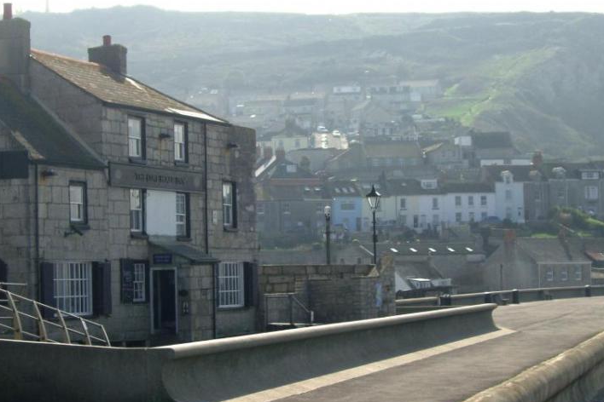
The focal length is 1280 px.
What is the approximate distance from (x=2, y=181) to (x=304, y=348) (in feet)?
47.2

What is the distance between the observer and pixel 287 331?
1710cm

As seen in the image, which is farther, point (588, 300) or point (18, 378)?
point (588, 300)

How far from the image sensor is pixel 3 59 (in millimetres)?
34146

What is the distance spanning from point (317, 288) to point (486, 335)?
1300 cm

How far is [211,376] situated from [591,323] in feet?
68.6

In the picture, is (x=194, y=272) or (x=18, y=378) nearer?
(x=18, y=378)

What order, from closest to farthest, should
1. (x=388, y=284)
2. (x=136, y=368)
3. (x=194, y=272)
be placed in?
(x=136, y=368)
(x=194, y=272)
(x=388, y=284)

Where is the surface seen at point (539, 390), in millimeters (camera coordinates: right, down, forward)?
(3162, 2526, 17040)

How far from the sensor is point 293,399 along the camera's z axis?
15.0m

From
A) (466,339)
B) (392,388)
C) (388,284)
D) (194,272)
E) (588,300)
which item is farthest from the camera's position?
(588,300)

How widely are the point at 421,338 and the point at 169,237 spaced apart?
13094mm

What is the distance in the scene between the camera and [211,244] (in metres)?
38.5

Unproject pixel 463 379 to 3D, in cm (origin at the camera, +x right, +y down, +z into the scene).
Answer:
(218, 241, 1728)

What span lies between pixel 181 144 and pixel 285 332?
20752mm

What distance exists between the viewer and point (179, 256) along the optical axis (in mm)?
35110

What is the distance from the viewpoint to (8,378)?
13.7 m

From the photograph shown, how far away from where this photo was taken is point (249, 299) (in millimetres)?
39744

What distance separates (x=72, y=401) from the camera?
13.5m

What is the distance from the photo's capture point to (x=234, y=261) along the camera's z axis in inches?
1557

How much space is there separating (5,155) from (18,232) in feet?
6.12

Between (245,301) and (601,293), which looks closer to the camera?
(245,301)

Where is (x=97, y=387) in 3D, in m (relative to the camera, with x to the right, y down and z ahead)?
(-2.14, 1.95, 13.43)
